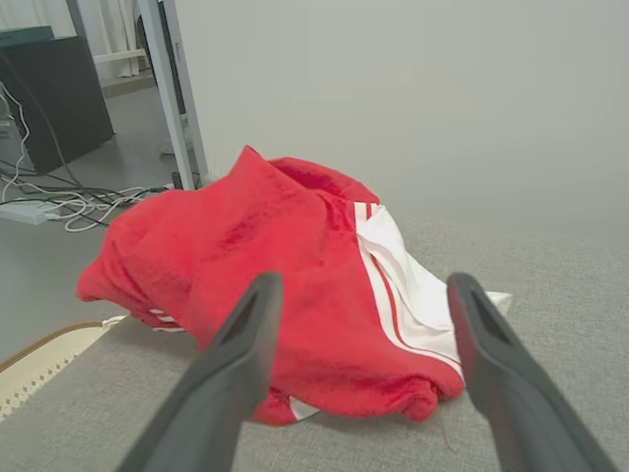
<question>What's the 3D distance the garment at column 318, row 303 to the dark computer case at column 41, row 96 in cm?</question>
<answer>about 184.4 cm</answer>
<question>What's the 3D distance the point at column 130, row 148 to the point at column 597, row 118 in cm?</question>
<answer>about 185.0 cm</answer>
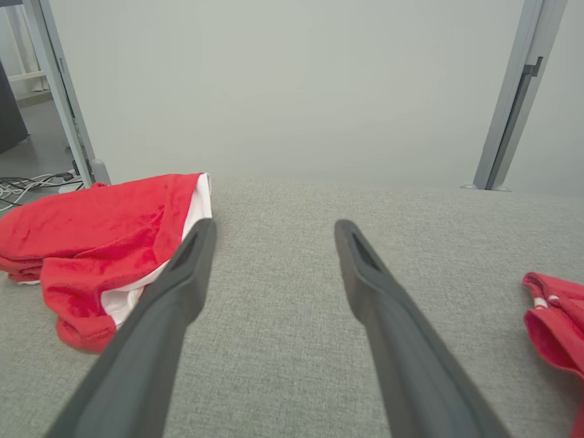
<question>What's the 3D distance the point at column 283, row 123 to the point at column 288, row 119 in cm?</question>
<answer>about 1.5 cm</answer>
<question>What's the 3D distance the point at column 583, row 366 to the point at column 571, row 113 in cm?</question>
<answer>about 62.9 cm</answer>
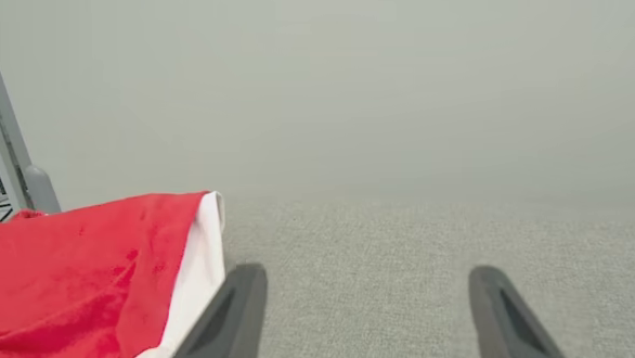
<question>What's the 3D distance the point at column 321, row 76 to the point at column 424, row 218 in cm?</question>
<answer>about 35.9 cm</answer>
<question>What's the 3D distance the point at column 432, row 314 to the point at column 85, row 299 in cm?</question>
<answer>about 17.6 cm</answer>
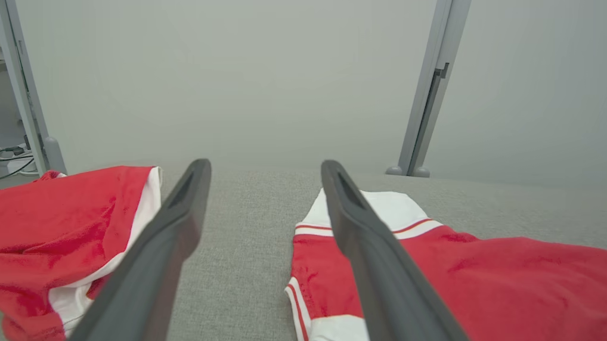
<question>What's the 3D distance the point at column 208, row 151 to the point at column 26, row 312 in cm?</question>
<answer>about 58.0 cm</answer>
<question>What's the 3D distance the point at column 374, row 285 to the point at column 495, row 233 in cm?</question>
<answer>about 34.2 cm</answer>
